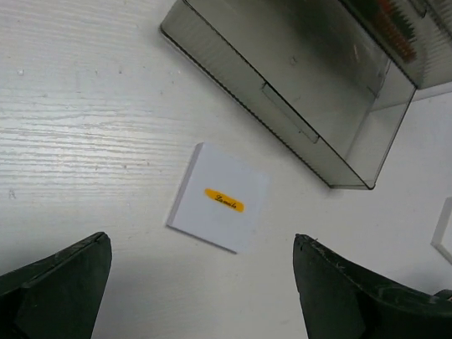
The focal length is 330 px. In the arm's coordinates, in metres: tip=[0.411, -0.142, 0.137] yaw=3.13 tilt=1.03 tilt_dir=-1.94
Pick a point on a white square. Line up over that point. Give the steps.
White square: pixel (219, 201)
Where the gripper would land: (128, 231)
Error right in the picture ≈ 0.082 m
Error up in the picture ≈ 0.026 m
Picture right, in the arm's axes = (cos(yaw), sin(yaw)) = (cos(3.13), sin(3.13)) = (-1.000, 0.012)
Picture up, in the arm's axes = (-sin(yaw), cos(yaw)) = (-0.012, -1.000)
Move = error right × picture right + error up × picture up = 0.082 × (-1.000, 0.012) + 0.026 × (-0.012, -1.000) = (-0.082, -0.025) m
Target = tip + move = (0.411, -0.142) + (-0.082, -0.025) = (0.329, -0.167) m
Length of the move = √((-0.082)² + (-0.025)²) = 0.086 m
Lined up before the move (within 0.02 m)? 0.086 ≥ 0.02, so no
